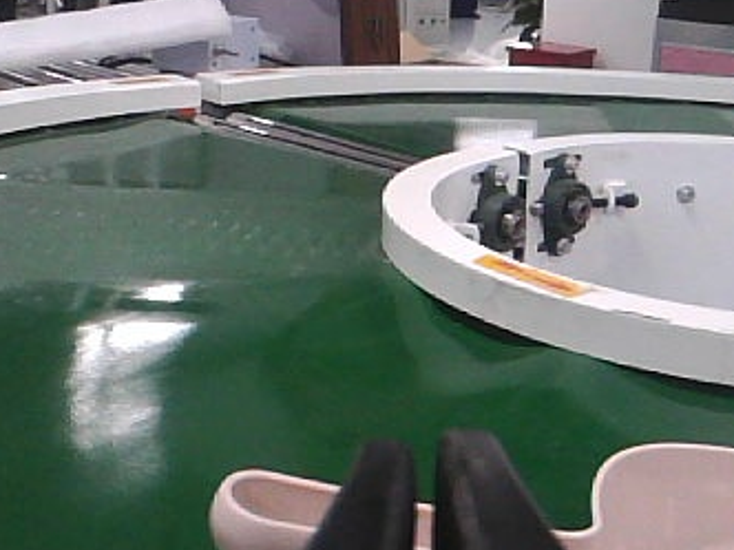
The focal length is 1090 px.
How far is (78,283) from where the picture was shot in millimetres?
750

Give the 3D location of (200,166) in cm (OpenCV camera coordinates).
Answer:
(-16.9, -11.0, 111.0)

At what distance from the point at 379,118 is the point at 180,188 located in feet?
1.51

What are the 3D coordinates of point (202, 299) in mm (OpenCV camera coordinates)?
(-109, 16, 728)

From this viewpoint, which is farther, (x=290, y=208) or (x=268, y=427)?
(x=290, y=208)

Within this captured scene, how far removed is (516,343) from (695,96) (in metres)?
1.12

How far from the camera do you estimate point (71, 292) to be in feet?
2.41

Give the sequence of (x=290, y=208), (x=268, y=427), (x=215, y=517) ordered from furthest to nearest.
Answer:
(x=290, y=208) → (x=268, y=427) → (x=215, y=517)

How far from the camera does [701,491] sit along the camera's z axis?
0.44m

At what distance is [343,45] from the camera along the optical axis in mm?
2034

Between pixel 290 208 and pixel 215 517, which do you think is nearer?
pixel 215 517

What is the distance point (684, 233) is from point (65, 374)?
2.441 ft

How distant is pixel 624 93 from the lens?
1673 mm

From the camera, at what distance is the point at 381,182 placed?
1.07m

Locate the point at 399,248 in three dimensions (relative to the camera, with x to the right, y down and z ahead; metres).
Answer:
(0.022, -0.019, 0.775)

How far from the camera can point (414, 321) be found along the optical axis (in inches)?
27.73

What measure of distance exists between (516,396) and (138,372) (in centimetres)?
21.0

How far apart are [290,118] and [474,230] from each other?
19.39 inches

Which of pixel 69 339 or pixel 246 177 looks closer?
pixel 69 339

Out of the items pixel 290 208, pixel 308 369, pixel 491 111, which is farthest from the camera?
pixel 491 111

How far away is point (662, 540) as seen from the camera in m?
0.43

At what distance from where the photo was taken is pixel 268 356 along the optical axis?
0.64 m

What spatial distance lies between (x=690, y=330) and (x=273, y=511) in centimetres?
35.2
